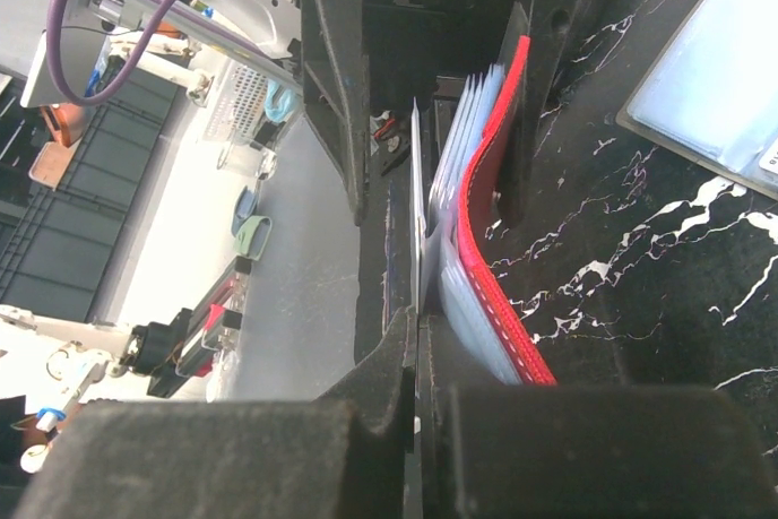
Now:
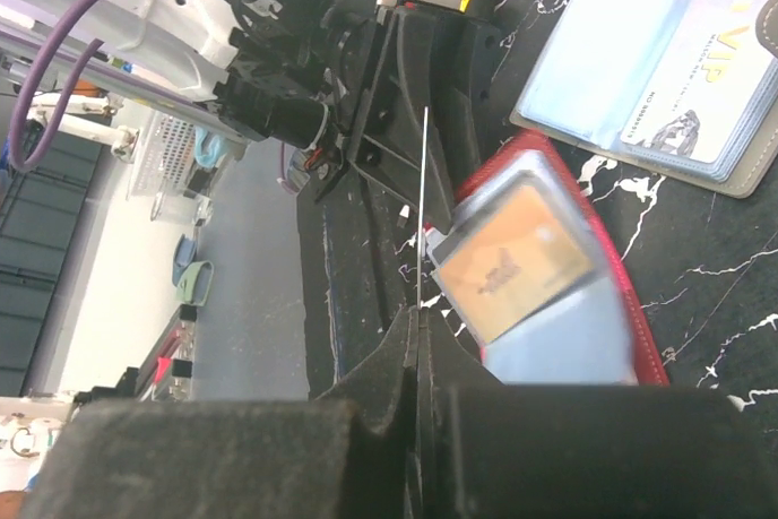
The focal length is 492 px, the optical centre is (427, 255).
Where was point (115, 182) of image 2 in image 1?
[188, 123]
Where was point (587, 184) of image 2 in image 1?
[703, 210]
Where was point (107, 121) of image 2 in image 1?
[186, 63]
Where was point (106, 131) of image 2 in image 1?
[184, 73]
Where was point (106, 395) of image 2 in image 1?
[161, 331]
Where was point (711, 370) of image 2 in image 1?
out of view
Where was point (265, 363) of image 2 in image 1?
[312, 332]
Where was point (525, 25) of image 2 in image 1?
[646, 8]
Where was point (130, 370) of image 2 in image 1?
[185, 310]
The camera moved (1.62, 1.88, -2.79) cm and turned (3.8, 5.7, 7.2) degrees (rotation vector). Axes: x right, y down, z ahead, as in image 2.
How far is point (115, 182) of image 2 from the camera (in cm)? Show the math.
Same point in image 1: (188, 123)
Lens distortion: small
Without the rotation = (188, 123) rotated by (-3.8, -5.7, -7.2) degrees = (115, 186)
Disparity in y = 186 - 182 = 4 px, too small to triangulate
Depth ≈ 261.3 cm
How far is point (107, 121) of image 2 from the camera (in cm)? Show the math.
Same point in image 1: (186, 63)
Lens distortion: small
Without the rotation = (186, 63) rotated by (-3.8, -5.7, -7.2) degrees = (107, 125)
Disparity in y = 125 - 121 = 4 px, too small to triangulate
Depth ≈ 140.7 cm
